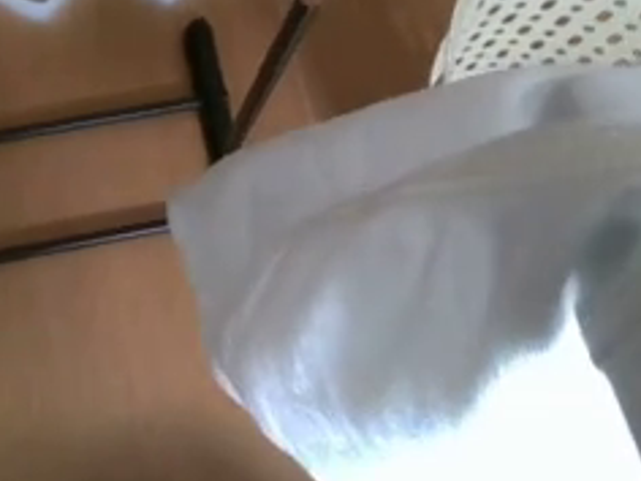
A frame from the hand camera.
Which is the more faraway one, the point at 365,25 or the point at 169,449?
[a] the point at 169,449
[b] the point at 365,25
[b] the point at 365,25
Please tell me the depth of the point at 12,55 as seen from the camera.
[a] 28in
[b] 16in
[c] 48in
[c] 48in
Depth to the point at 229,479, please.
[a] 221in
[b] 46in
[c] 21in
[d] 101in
[b] 46in
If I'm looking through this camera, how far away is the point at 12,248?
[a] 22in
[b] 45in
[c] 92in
[b] 45in
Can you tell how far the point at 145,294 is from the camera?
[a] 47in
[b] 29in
[a] 47in
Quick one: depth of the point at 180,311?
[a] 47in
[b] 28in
[a] 47in
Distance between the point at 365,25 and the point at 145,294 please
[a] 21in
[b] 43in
[a] 21in
